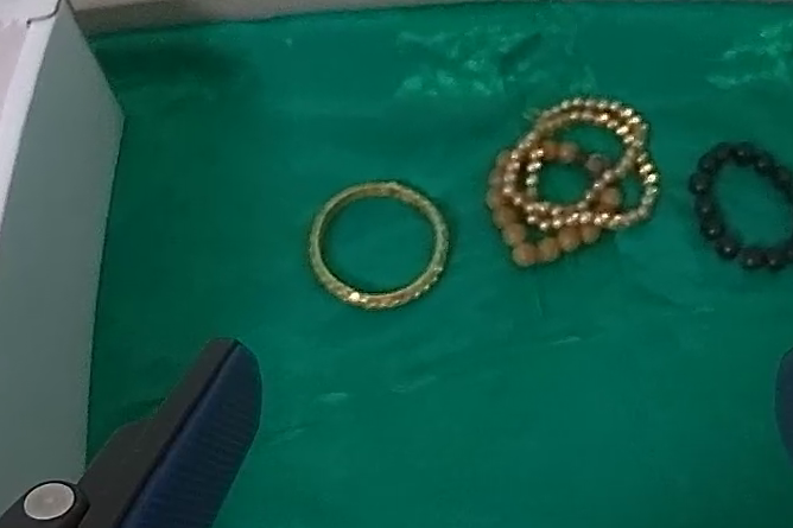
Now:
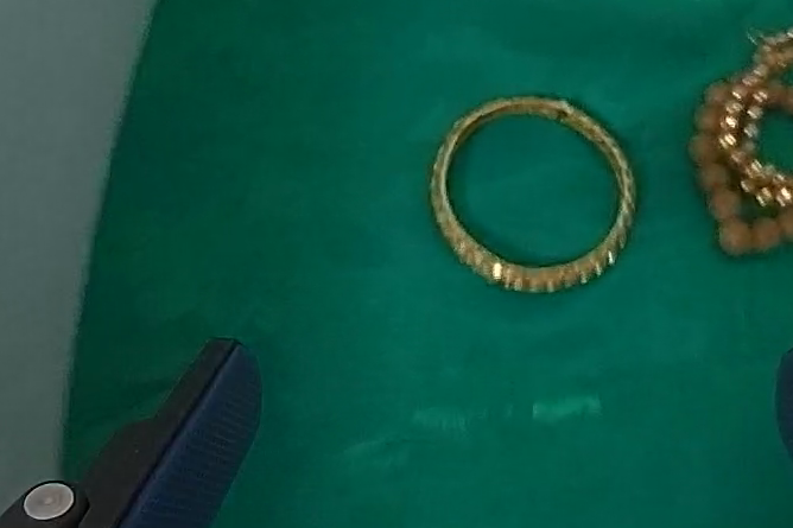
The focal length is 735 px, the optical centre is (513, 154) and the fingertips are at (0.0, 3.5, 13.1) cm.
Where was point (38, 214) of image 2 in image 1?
[58, 298]
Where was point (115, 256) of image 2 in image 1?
[109, 328]
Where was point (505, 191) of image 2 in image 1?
[359, 248]
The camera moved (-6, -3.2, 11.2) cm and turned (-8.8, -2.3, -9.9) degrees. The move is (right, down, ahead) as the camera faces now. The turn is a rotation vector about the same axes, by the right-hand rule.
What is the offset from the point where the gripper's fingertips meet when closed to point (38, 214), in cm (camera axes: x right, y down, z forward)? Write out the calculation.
Same point in image 1: (58, 298)
Lens distortion: too large to triangulate
Depth ≈ 17.7 cm
Right of the camera ≈ -13.5 cm
Down from the camera ≈ 1.7 cm
From the fingertips = (right, down, depth) − fingertips = (-13.5, 1.7, 17.7) − (0.0, 3.5, 13.1) = (-13.5, -1.8, 4.6) cm
Between the fingers? no
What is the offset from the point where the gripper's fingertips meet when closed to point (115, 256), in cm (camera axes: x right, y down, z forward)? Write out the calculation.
Same point in image 1: (109, 328)
Lens distortion: too large to triangulate
Depth ≈ 21.4 cm
Right of the camera ≈ -13.0 cm
Down from the camera ≈ 3.4 cm
From the fingertips = (right, down, depth) − fingertips = (-13.0, 3.4, 21.4) − (0.0, 3.5, 13.1) = (-13.0, -0.1, 8.3) cm
Between the fingers? no
